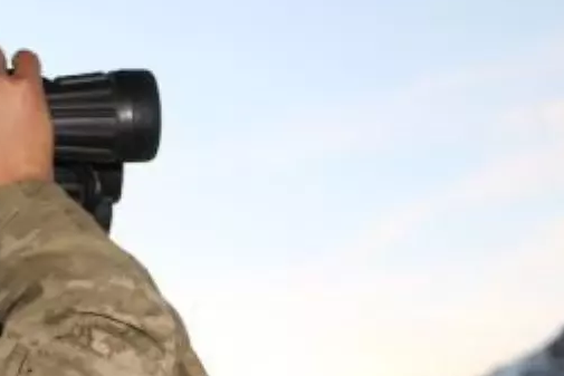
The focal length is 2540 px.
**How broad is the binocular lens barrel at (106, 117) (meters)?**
0.07 m

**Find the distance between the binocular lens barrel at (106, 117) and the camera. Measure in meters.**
1.88 m

